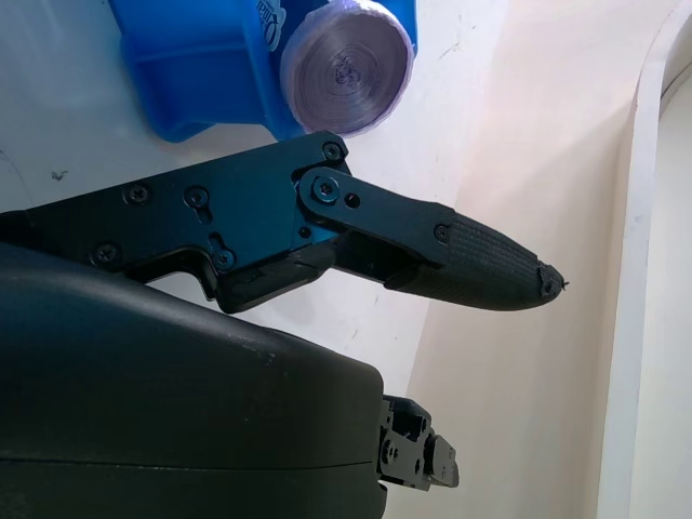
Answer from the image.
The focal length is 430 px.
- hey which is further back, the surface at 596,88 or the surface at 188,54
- The surface at 596,88.
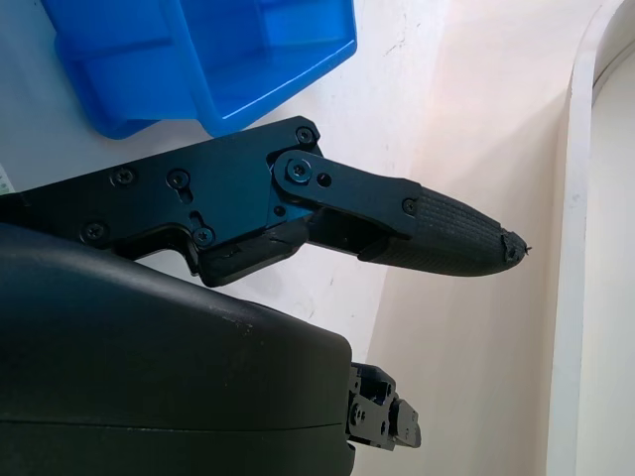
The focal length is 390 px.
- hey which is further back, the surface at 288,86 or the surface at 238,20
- The surface at 238,20.
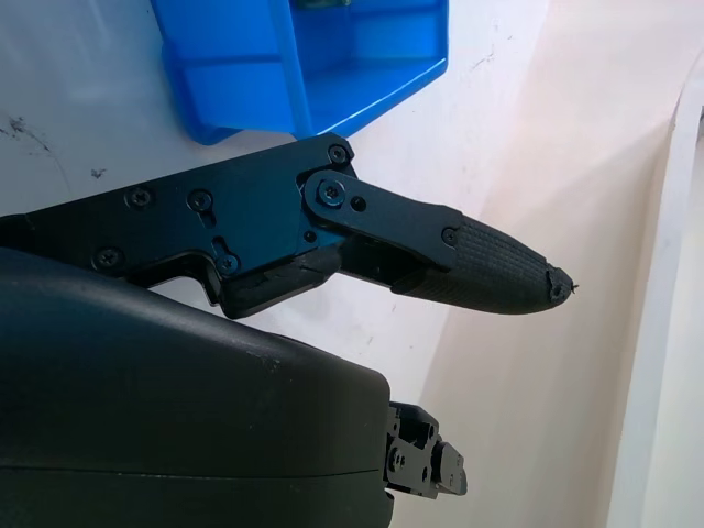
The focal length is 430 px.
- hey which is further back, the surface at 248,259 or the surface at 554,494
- The surface at 554,494.
